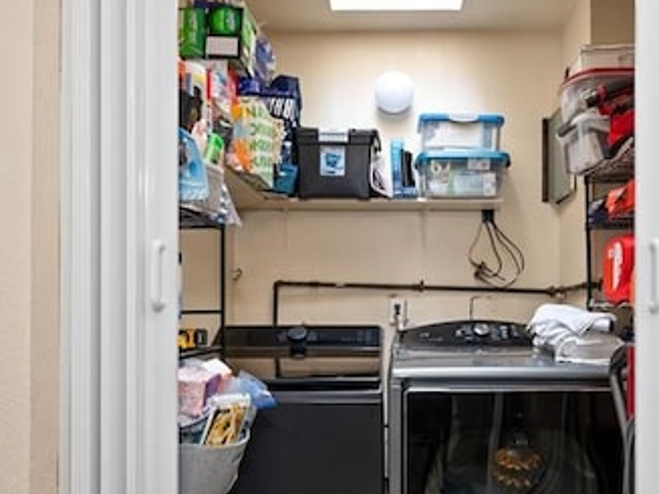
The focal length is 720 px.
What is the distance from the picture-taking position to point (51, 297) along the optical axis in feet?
3.71

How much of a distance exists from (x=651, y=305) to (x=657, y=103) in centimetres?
33

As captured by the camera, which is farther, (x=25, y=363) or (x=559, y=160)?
(x=559, y=160)

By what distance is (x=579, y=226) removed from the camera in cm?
280

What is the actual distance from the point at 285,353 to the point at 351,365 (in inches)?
10.7

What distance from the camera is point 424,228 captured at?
3253 millimetres

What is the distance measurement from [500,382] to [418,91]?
1.69m

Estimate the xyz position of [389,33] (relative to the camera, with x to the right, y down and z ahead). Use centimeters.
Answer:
(28, -96, 333)

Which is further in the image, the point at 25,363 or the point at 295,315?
the point at 295,315

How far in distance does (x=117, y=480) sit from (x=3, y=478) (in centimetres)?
18

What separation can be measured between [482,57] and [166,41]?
7.67 ft

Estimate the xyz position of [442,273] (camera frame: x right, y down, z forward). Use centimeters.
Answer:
(51, 12, 323)

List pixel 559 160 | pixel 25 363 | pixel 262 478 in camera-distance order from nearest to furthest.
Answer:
pixel 25 363
pixel 262 478
pixel 559 160

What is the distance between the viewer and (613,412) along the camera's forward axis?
199 cm

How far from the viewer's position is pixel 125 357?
1.18 m

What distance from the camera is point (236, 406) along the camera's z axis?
5.27ft

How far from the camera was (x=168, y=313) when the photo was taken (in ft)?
3.99

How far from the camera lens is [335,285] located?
326 cm

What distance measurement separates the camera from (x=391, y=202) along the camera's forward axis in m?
3.08

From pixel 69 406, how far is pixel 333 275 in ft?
7.10

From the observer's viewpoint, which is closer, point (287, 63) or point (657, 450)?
point (657, 450)

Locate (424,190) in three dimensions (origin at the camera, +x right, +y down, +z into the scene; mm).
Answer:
(399, -232, 3012)

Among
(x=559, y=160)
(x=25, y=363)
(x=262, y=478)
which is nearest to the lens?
(x=25, y=363)
